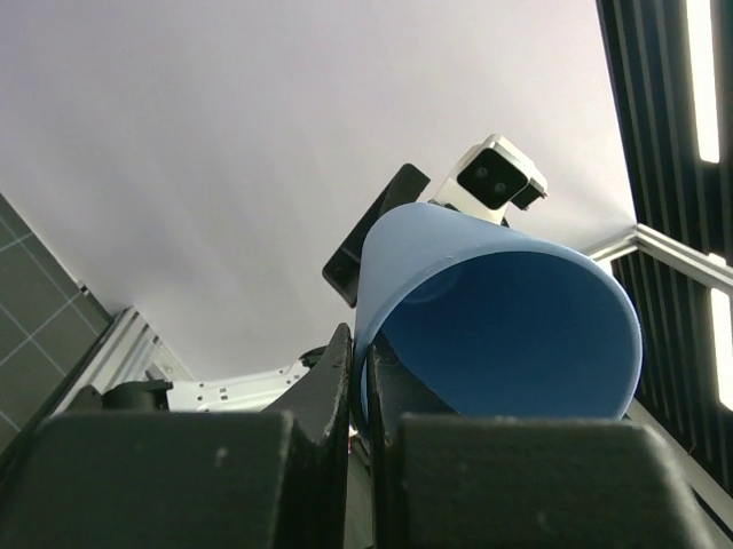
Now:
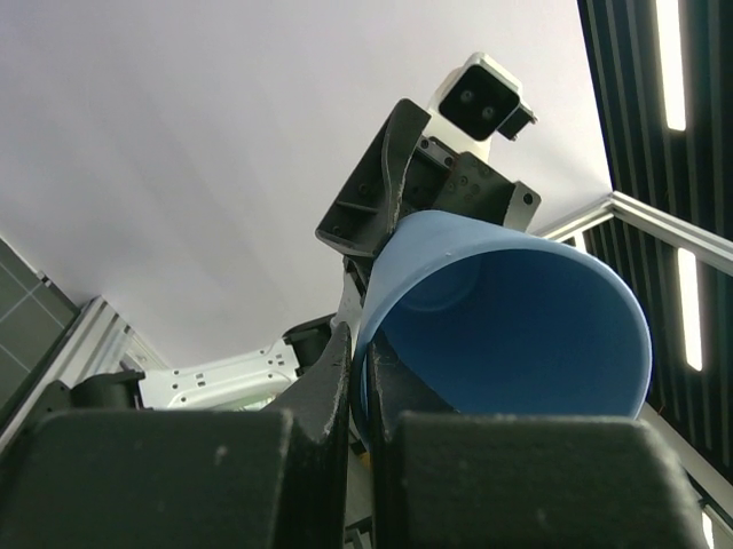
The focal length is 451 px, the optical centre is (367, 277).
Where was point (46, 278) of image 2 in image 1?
[85, 288]
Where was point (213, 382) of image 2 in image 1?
[235, 397]
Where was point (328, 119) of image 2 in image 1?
[356, 147]
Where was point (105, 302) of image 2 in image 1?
[137, 313]
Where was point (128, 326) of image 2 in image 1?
[157, 337]
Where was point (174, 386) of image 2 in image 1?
[199, 397]
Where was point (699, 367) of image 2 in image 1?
[731, 407]
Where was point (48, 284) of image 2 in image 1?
[86, 293]
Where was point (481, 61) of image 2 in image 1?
moved
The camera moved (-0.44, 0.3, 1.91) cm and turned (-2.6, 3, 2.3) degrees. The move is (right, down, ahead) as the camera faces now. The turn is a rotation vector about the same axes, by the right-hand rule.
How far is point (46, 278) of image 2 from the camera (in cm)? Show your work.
Same point in image 1: (85, 288)
Lens distortion: small
Without the rotation = (85, 288) rotated by (2.6, -3, -2.3) degrees = (52, 280)
Shift in x = 52 − 46 = 6 px, too small to triangulate
Depth by eye ≈ 70.4 cm
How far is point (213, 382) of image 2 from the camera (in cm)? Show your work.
Same point in image 1: (235, 397)
Lens distortion: small
Without the rotation = (235, 397) rotated by (2.6, -3, -2.3) degrees = (215, 383)
Shift in x = 215 − 213 = 2 px, too small to triangulate
Depth by eye ≈ 54.4 cm
